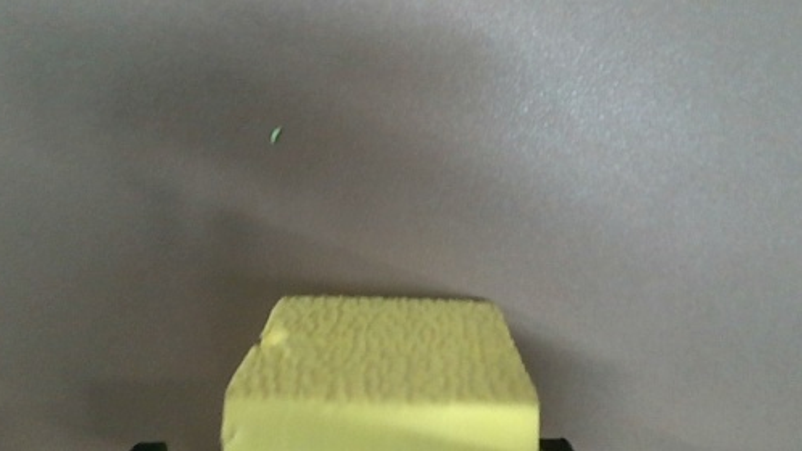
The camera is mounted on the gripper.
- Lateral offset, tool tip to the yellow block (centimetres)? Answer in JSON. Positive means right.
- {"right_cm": 0.8}
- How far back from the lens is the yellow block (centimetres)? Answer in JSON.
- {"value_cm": 11.1}
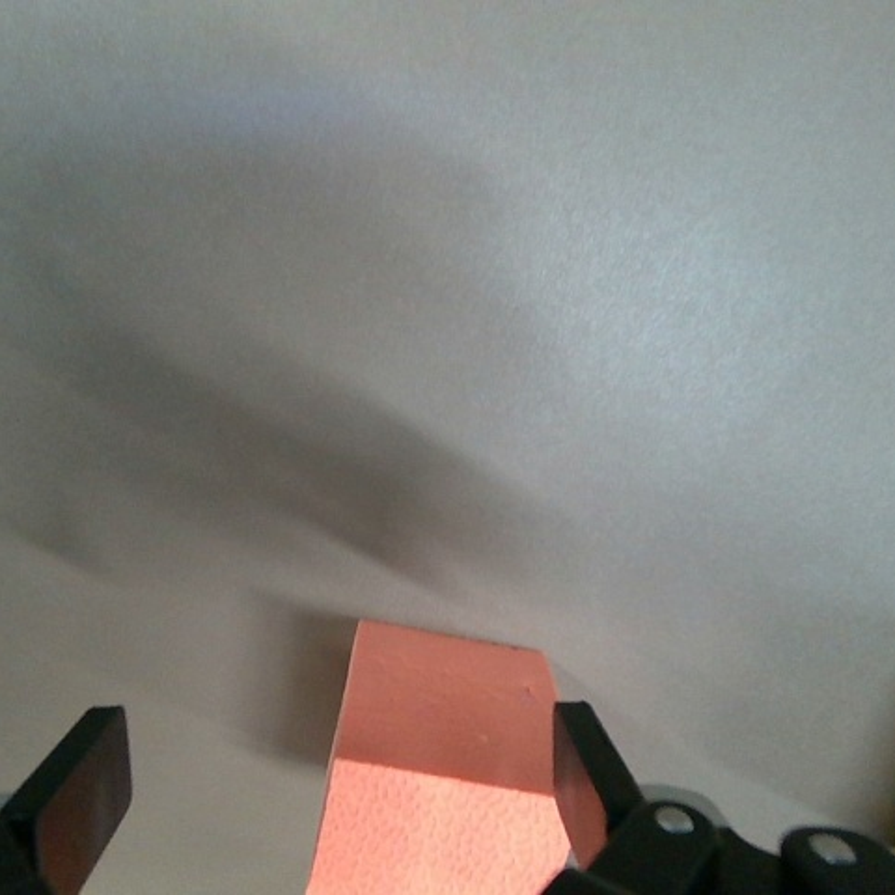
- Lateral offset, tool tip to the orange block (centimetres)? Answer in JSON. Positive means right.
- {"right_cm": 2.3}
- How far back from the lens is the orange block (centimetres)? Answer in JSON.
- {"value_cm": 16.5}
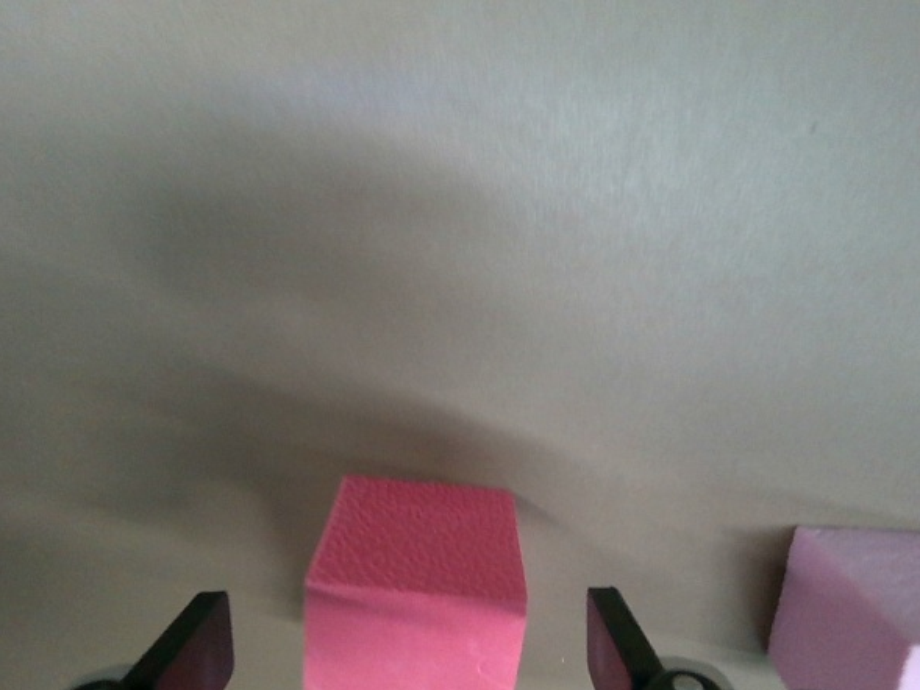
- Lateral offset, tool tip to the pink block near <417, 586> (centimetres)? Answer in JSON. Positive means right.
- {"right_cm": 0.2}
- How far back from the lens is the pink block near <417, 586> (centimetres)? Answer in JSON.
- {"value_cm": 15.7}
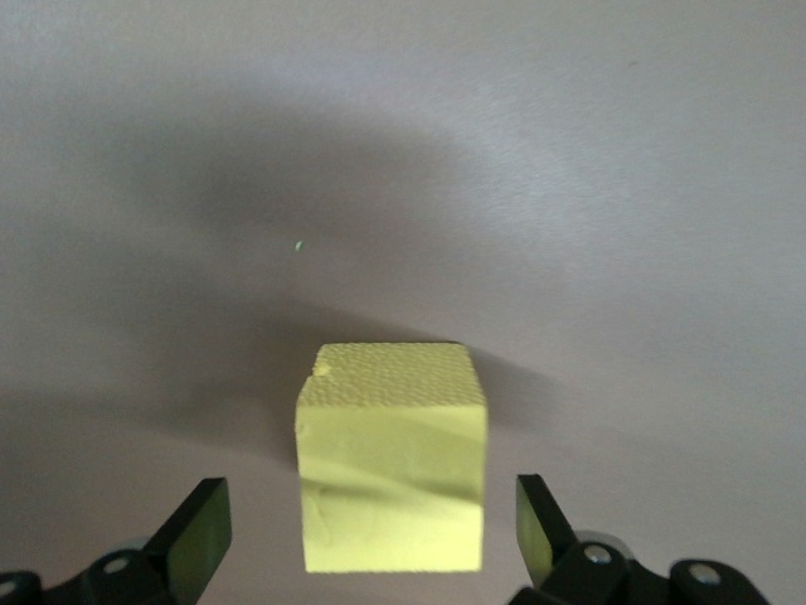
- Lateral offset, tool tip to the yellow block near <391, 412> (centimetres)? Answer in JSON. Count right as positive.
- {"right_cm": 0.6}
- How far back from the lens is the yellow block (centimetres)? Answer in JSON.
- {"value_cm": 14.5}
